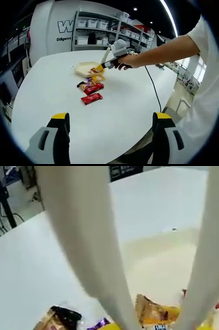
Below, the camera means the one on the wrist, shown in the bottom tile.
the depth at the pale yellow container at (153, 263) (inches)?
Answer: 9.8 inches
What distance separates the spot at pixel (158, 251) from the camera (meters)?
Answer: 0.259 meters
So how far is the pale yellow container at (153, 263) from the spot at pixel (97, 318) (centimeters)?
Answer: 11.5 centimeters
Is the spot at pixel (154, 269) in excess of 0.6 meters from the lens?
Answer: no
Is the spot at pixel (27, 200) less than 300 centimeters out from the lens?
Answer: no
